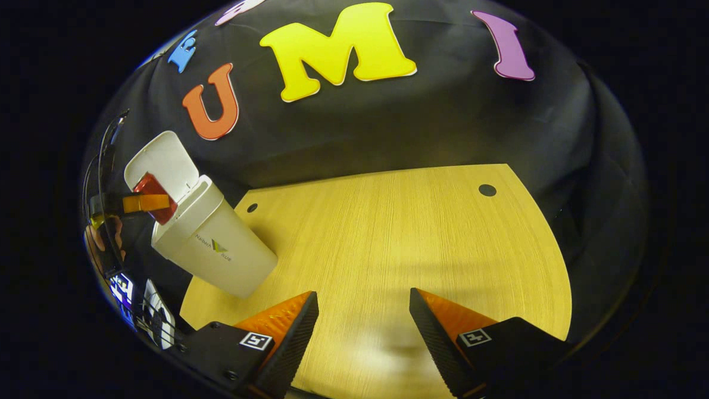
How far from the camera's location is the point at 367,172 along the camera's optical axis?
66.1cm

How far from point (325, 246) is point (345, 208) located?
154 mm

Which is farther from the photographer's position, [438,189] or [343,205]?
[343,205]

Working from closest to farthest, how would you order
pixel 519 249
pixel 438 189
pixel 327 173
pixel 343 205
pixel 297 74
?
pixel 519 249, pixel 297 74, pixel 438 189, pixel 343 205, pixel 327 173

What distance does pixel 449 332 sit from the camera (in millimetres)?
69

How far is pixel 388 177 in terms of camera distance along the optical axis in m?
0.637

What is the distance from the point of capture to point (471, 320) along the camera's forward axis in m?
0.076

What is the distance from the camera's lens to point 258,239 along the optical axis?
415mm

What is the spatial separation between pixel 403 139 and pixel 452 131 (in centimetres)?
14.7

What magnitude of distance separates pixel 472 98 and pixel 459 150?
0.205 metres

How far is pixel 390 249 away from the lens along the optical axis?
41.7 centimetres

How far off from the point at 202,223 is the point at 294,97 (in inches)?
16.77

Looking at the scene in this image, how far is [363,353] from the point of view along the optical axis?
240 millimetres

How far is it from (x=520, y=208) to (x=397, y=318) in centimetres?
45.0

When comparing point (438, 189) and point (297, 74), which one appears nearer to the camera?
point (297, 74)

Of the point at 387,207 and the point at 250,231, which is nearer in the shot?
the point at 250,231

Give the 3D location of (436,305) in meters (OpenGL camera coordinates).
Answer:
(0.057, -0.084, -0.107)

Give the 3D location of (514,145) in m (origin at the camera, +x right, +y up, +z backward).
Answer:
(0.494, 0.206, -0.417)

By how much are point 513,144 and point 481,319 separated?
61.0 cm

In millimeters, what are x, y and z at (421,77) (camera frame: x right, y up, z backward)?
(155, 340, -351)

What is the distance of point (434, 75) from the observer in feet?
1.110

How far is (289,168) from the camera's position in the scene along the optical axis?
66.7 cm

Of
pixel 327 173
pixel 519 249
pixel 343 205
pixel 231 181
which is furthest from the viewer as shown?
pixel 231 181
